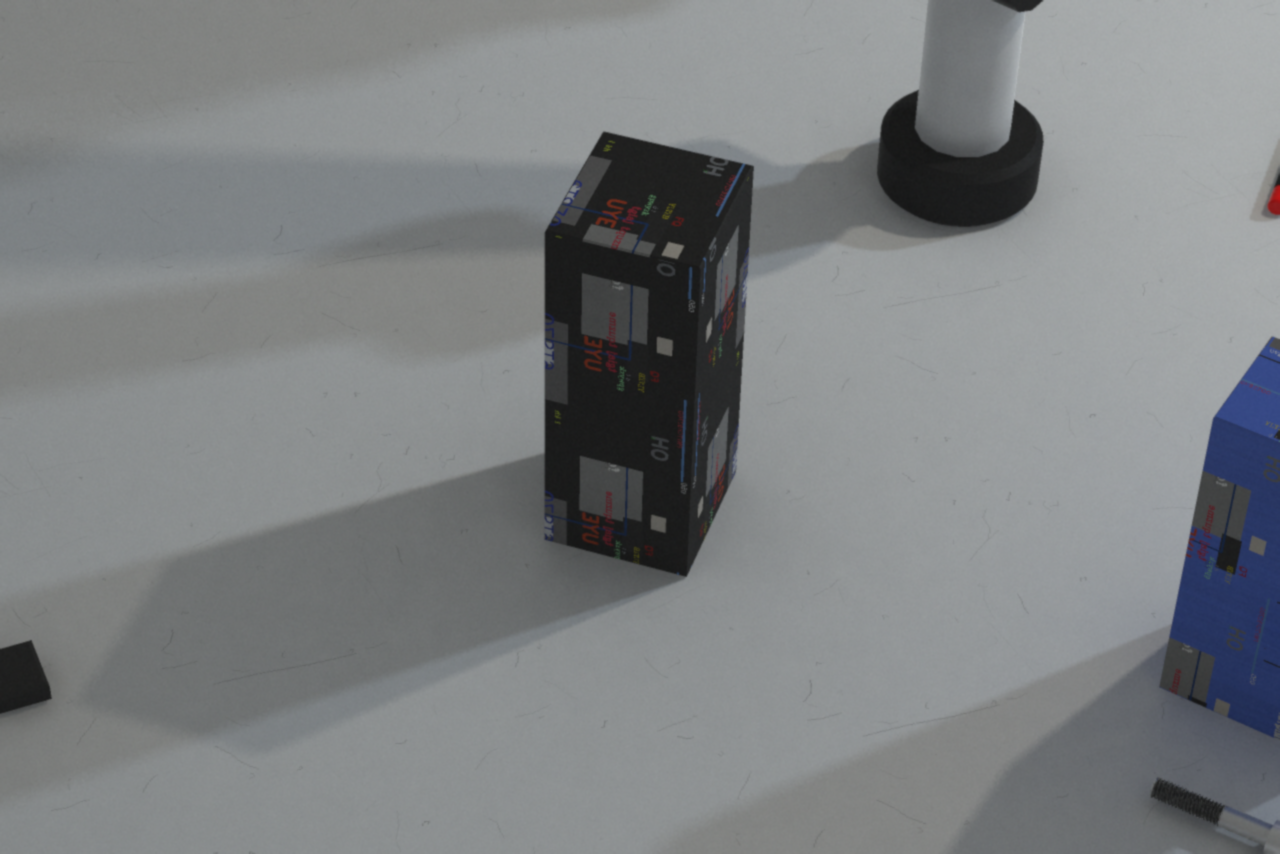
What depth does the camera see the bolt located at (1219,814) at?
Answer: 4.3 feet
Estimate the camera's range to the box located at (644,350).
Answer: 4.4 feet
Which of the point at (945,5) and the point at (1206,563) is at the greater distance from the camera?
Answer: the point at (945,5)
